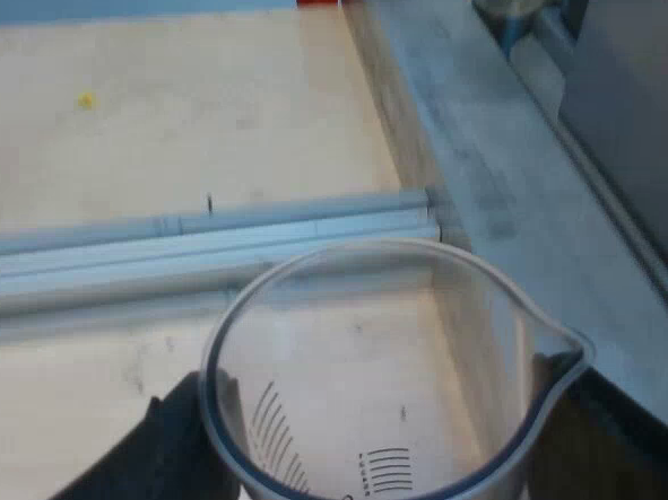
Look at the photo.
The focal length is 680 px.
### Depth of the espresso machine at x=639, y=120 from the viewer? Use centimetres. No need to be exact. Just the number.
22

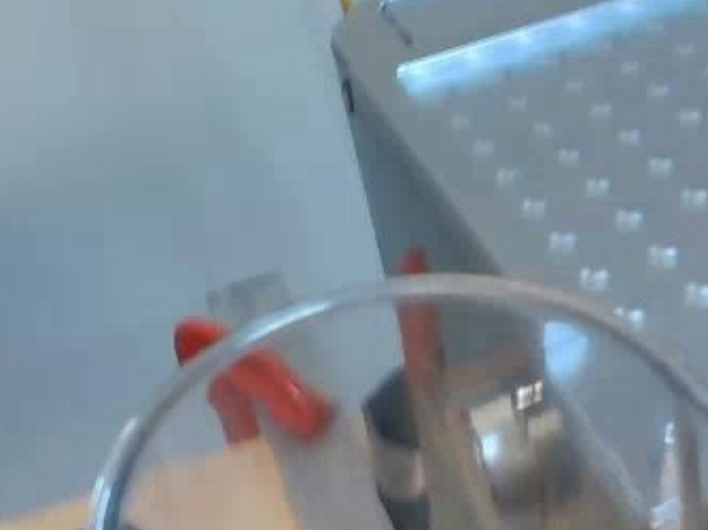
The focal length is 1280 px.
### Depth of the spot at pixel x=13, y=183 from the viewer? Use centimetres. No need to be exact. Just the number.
118

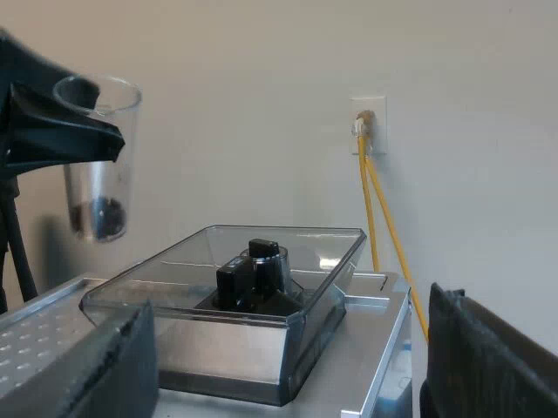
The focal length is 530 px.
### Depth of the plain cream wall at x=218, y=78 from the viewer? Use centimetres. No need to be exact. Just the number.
122

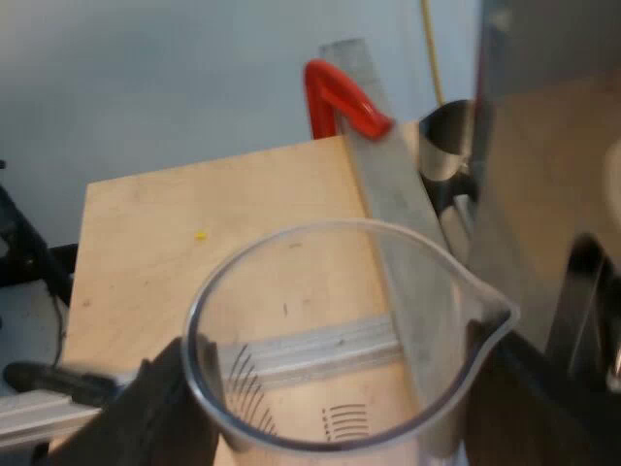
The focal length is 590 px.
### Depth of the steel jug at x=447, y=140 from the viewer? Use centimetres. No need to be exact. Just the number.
50

